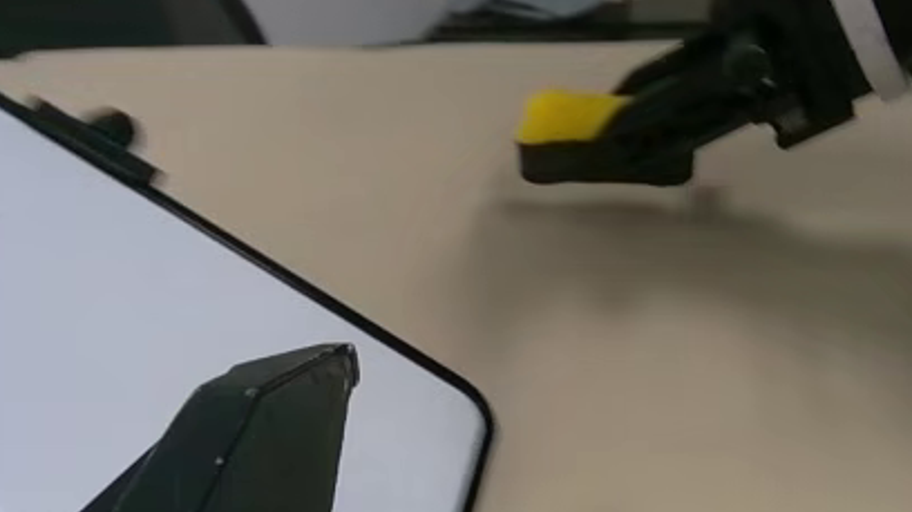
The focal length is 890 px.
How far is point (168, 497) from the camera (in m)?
0.06
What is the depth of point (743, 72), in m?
0.29
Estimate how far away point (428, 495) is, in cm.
22.0
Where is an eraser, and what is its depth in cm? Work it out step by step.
Position in the image: (566, 121)
Edges: (517, 139), (660, 139)
Size in the image = 660 − 517 = 143 px
Real size ≈ 5.5 cm
Distance = focal length × real size / size in the image = 890 × 5.5 / 143 = 34.2 cm
